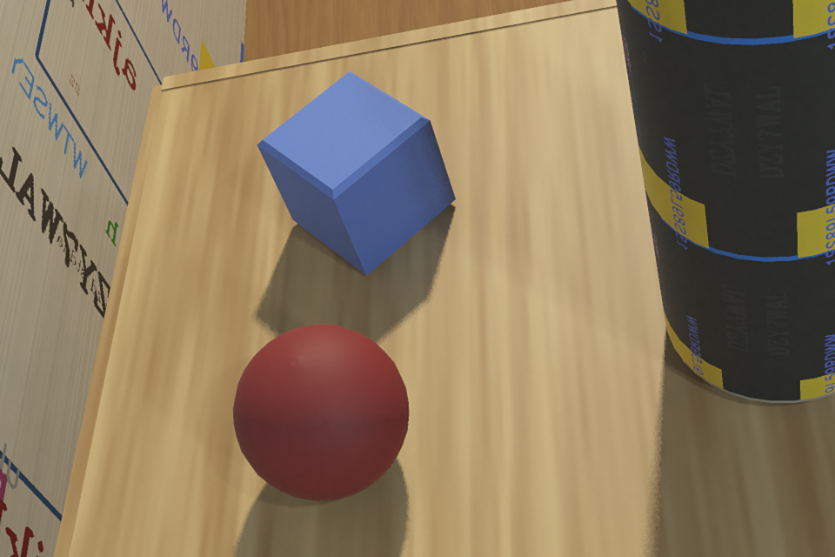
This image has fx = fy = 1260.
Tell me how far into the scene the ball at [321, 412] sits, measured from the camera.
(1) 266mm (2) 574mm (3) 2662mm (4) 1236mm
1
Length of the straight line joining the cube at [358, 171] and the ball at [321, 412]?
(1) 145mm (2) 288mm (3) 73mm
3
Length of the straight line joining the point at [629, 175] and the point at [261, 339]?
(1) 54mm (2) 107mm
2
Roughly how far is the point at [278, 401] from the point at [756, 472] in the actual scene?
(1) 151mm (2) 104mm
2
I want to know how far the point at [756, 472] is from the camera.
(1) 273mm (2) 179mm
1
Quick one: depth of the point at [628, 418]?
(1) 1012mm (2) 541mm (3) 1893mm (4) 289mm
4
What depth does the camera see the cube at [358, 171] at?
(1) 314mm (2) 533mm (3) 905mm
1
